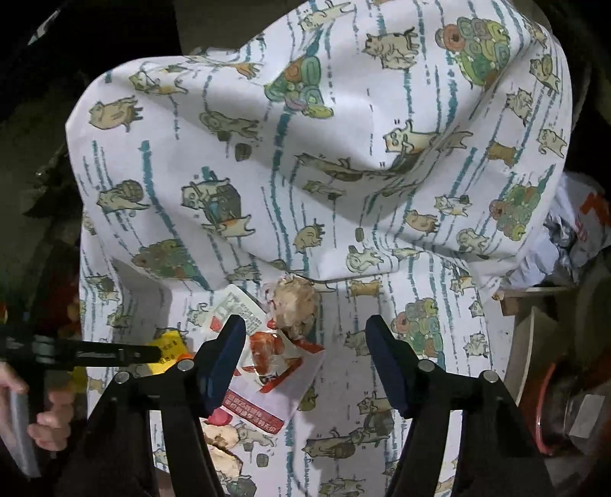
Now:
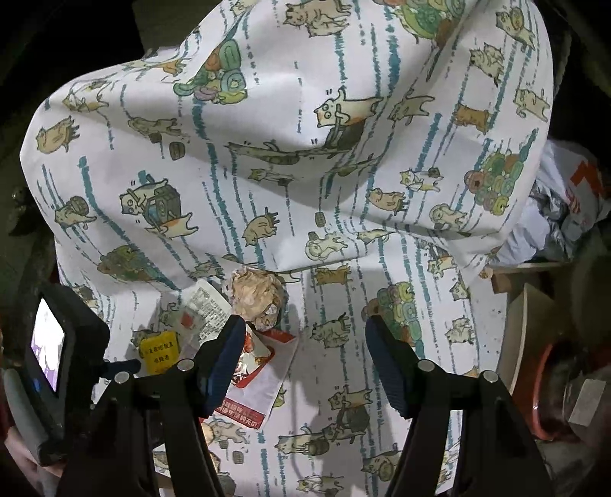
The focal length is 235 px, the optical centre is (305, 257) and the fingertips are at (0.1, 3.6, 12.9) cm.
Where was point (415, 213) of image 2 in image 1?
[444, 235]
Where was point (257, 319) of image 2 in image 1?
[294, 325]
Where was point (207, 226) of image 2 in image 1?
[262, 230]
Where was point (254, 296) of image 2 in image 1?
[297, 303]
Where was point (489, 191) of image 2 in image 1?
[509, 219]
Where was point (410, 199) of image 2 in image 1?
[441, 222]
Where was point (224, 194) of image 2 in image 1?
[280, 200]
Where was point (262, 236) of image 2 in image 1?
[309, 245]
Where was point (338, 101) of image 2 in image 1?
[406, 132]
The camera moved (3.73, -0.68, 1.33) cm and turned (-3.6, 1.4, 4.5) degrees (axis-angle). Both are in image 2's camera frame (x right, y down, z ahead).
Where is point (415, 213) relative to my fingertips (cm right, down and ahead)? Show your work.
Same point in image 1: (444, 235)
Lens distortion: too large to triangulate
Estimated depth ~ 23.6 cm
Right of the camera ~ 12.2 cm
Down from the camera ~ -4.8 cm
Offset = (right, down, depth) - fingertips = (12.2, -4.8, 23.6) - (0.1, 3.6, 12.9) = (12.1, -8.4, 10.7) cm
Is that point where the fingertips would close? no
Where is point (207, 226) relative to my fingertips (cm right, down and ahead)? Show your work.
Same point in image 1: (262, 230)
Lens distortion: too large to triangulate
Estimated depth ~ 17.6 cm
Right of the camera ~ -7.8 cm
Down from the camera ~ -2.5 cm
Offset = (right, down, depth) - fingertips = (-7.8, -2.5, 17.6) - (0.1, 3.6, 12.9) = (-7.9, -6.1, 4.7) cm
Is that point where the fingertips would close? no
